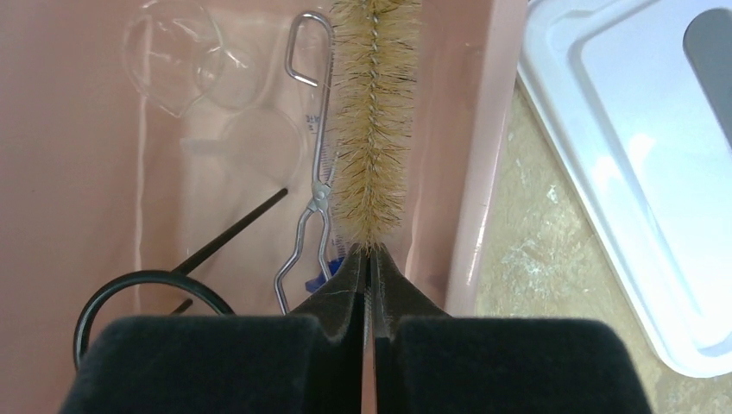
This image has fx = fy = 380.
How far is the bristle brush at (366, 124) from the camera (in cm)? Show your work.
Actual size ≈ 2.7 cm
Edges: (335, 124), (410, 124)
Size in the image = 410 - 335 = 75 px
Distance = focal length × actual size / size in the image = 380 × 2.7 / 75 = 13.7 cm
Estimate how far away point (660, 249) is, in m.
0.251
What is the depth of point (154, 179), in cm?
25.3
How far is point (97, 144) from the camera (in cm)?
20.8
